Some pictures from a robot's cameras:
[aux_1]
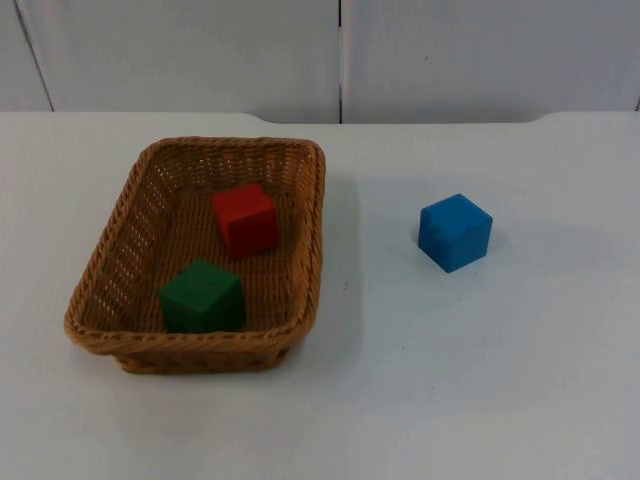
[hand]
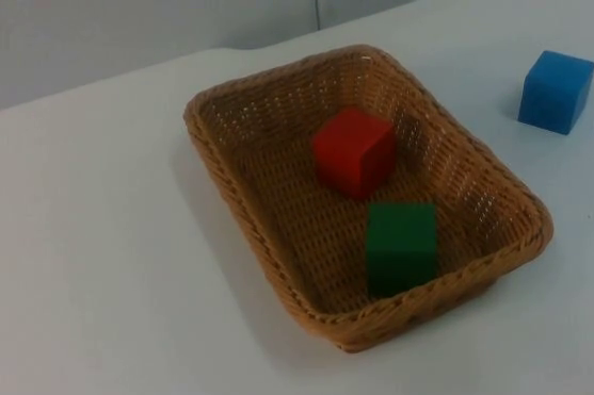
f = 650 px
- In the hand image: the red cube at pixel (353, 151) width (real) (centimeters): 7
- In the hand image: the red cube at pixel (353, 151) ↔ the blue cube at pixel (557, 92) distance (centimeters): 20
